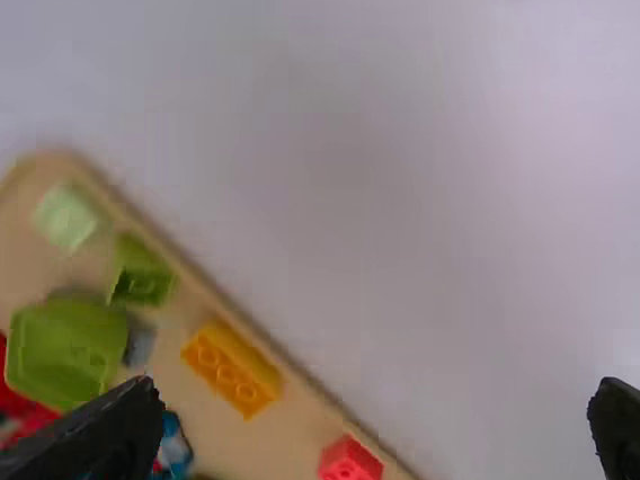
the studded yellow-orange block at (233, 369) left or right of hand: left
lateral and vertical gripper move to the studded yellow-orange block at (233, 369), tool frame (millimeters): left 84 and down 114
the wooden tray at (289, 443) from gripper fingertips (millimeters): 251
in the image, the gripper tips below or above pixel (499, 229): below
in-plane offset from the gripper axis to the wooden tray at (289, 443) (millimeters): left 59 and down 194
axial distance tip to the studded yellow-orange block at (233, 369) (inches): 5
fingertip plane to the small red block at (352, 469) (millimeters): 120
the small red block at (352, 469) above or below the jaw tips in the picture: below
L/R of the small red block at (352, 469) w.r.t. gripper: left
